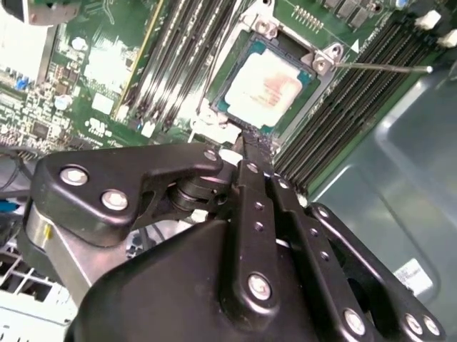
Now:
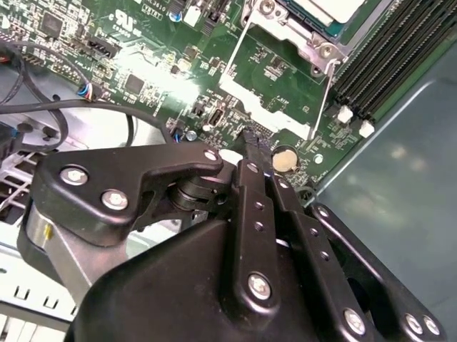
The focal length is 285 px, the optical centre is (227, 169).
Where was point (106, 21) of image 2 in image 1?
[82, 125]
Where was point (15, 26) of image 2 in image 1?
[11, 131]
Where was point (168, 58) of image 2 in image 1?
hidden
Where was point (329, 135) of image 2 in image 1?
hidden
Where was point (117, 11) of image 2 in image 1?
[91, 119]
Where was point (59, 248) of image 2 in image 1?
on the gripper
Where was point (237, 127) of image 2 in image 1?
hidden
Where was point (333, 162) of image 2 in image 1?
hidden
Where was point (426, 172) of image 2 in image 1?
hidden
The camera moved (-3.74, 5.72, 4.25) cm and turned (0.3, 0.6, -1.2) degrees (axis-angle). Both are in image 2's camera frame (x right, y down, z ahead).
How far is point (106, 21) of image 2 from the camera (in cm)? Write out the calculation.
Same point in image 1: (82, 125)
Lens distortion: small
Without the rotation = (82, 125) rotated by (-0.3, -0.6, 1.2) degrees = (79, 123)
Disparity in y = 123 - 21 = 102 px
Pixels from centre = 123 - 169 = -46 px
Depth = (focal length × move down - pixels from centre × move ahead) / disparity = (285 × 5.72 - (-46) × 4.25) / 102 = (1630.2 - (-195.5)) / 102 = 1825.7 / 102 = 17.9 cm
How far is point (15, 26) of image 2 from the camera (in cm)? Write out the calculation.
Same point in image 1: (11, 131)
Lens distortion: small
Without the rotation = (11, 131) rotated by (-0.3, -0.6, 1.2) degrees = (7, 128)
Disparity in y = 128 - 26 = 102 px
Pixels from centre = 128 - 169 = -41 px
Depth = (focal length × move down - pixels from centre × move ahead) / disparity = (285 × 5.72 - (-41) × 4.25) / 102 = (1630.2 - (-174.25)) / 102 = 1804.45 / 102 = 17.7 cm
